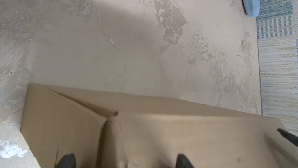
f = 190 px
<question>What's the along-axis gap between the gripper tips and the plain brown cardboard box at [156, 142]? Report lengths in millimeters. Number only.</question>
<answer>6</answer>
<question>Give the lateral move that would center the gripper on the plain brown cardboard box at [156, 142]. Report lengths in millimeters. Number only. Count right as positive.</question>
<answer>+18</answer>
